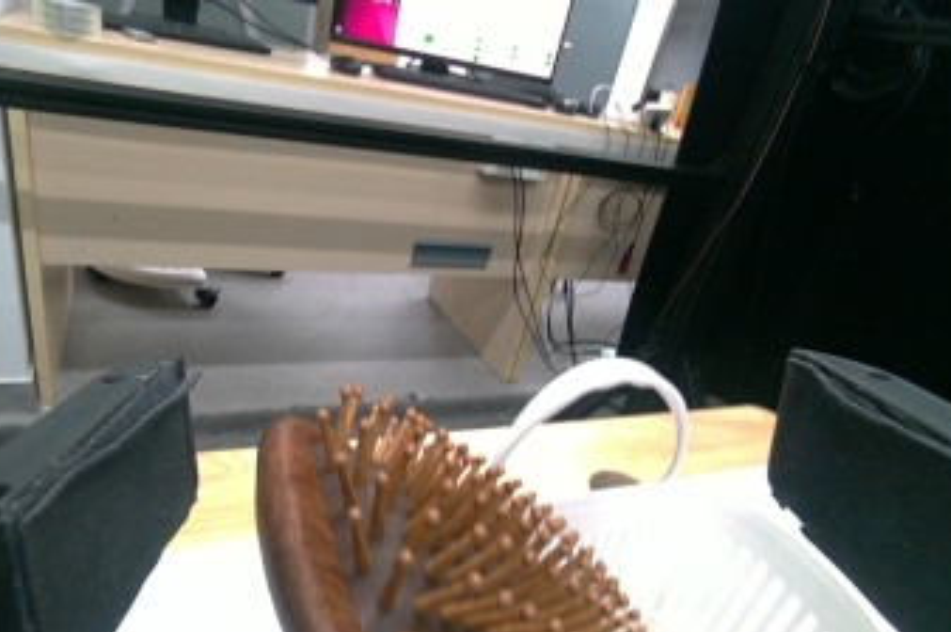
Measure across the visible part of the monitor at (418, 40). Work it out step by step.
Physical span ~ 60.7 cm
Edge pixels: (331, 40), (560, 40)
Span in pixels = 560 - 331 = 229 px
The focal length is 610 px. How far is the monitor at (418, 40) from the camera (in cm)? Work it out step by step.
Depth = focal length * physical span / span in pixels = 610 * 60.7 / 229 = 161.7 cm
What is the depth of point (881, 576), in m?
0.076
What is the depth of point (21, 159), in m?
1.075
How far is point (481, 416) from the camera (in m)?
1.593
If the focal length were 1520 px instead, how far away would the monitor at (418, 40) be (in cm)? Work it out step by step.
Depth = focal length * physical span / span in pixels = 1520 * 60.7 / 229 = 402.9 cm
